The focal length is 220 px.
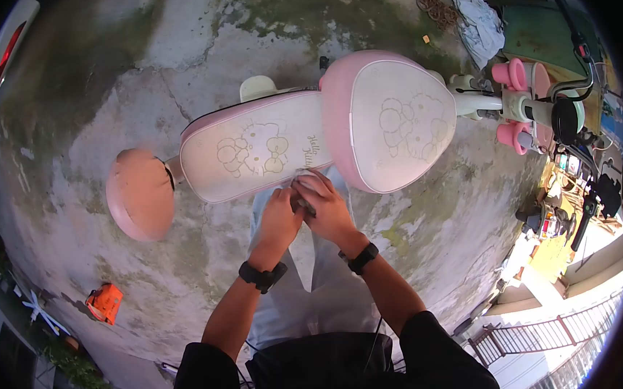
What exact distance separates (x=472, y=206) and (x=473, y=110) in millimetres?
1255

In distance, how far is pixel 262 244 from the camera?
14.14 inches

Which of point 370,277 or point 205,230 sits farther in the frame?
point 205,230

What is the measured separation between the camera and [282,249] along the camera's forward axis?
36.1 centimetres

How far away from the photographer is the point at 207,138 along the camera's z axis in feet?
1.204

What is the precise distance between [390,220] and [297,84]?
101.1 cm

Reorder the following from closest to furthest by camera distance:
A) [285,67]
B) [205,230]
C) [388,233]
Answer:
[285,67] → [205,230] → [388,233]

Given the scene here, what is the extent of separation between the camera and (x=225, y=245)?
1182mm

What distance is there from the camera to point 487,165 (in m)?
1.484

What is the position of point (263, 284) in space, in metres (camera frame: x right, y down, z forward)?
(-0.082, 0.157, 0.357)

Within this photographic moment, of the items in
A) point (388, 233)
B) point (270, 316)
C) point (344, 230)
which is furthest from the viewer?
point (388, 233)

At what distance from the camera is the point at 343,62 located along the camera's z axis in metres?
0.315

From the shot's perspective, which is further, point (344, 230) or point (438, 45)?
point (438, 45)

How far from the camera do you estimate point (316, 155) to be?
1.444 feet

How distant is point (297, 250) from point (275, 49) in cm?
108.3

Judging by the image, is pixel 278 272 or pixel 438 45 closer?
pixel 278 272

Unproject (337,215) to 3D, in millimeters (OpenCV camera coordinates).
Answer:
(47, 39, 402)

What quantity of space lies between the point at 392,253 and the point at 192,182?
1506 millimetres

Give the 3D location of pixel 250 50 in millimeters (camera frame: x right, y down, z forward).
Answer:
(-244, -602, 760)

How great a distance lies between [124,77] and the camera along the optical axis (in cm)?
64.6

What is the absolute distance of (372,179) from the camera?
14.36 inches

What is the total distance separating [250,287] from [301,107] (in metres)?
0.329

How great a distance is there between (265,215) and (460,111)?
3.360 ft
